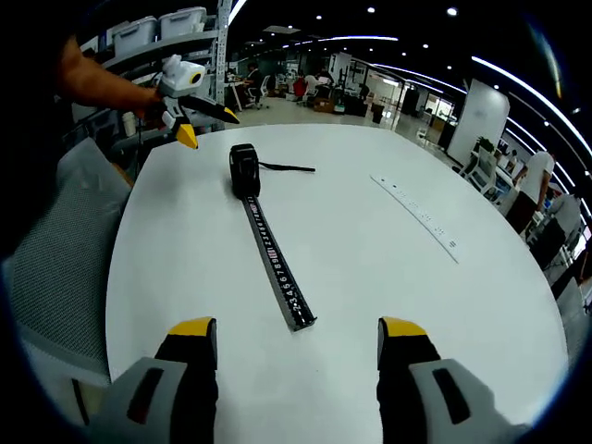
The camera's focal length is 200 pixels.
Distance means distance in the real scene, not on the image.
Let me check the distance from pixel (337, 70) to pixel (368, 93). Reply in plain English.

115.1 cm

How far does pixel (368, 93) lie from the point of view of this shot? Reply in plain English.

Around 432.6 cm.

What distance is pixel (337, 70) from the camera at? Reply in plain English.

422.4 cm.

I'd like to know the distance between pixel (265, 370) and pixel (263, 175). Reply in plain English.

Straight line: 35.8 cm.

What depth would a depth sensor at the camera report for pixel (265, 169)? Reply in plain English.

Roughly 42.1 cm from the viewpoint.

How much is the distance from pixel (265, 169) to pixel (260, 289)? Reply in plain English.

It's about 28.7 cm.

